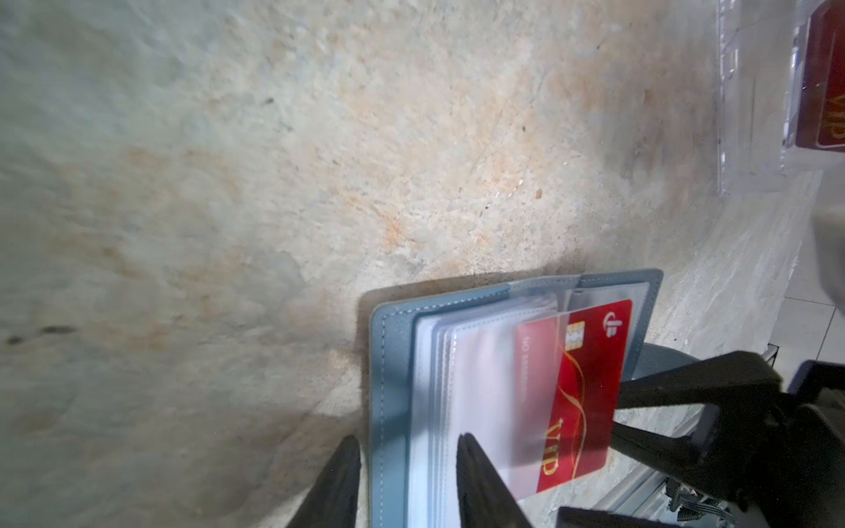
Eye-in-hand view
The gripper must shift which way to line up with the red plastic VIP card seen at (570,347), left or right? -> Right
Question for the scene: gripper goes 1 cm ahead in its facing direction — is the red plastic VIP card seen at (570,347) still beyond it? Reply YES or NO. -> YES
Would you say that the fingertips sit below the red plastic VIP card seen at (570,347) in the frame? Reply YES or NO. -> YES
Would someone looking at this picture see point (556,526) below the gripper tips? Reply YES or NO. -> YES
